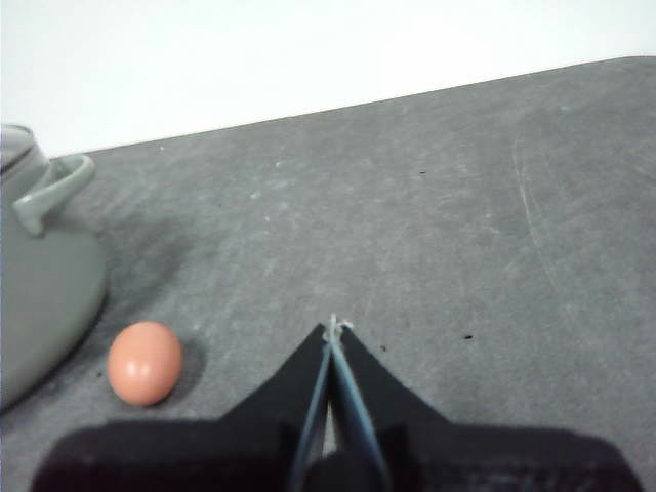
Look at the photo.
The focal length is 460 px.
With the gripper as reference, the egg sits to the left.
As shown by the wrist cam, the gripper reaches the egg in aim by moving down.
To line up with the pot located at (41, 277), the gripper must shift left.
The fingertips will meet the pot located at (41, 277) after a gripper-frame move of 188 mm to the left, 55 mm down and 155 mm forward.
